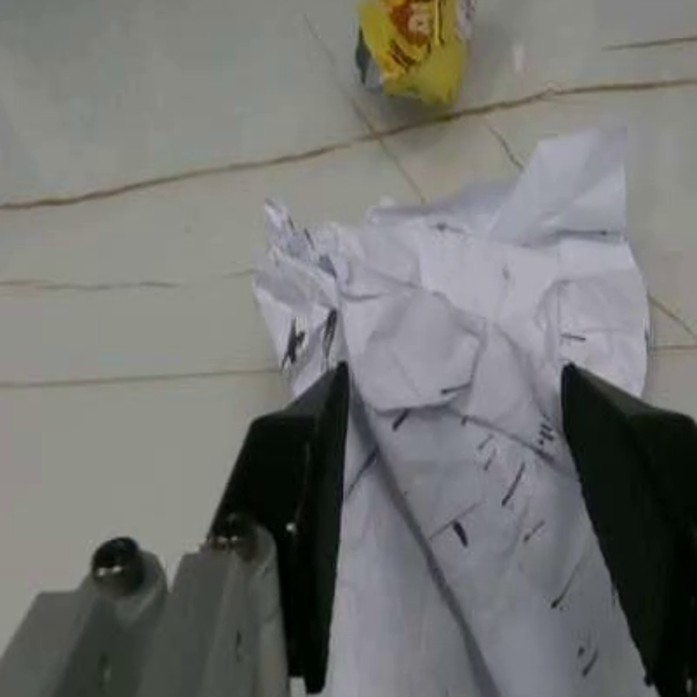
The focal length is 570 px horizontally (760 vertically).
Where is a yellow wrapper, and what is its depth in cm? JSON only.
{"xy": [410, 27], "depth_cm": 24.6}
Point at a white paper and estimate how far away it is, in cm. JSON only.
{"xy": [521, 251], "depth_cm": 17.8}
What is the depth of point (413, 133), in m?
0.255
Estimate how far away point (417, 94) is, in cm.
23.9
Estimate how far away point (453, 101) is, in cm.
26.2
